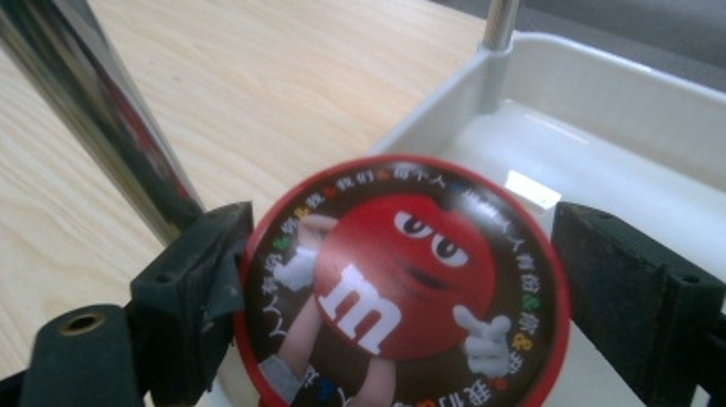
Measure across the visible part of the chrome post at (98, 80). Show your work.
Real span: about 1.2 cm
Endpoints: (59, 114), (121, 62)
Span in pixels = sqrt((121 - 59)^2 + (114 - 62)^2) = 81 px
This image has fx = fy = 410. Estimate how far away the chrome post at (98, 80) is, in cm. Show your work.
Distance from the camera = focal length * real span / span in pixels = 410 * 1.2 / 81 = 6.1 cm
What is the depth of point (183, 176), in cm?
8.0
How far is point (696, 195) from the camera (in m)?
0.19
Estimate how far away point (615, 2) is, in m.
1.61
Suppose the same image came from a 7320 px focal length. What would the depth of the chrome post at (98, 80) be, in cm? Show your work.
Distance from the camera = focal length * real span / span in pixels = 7320 * 1.2 / 81 = 108.4 cm
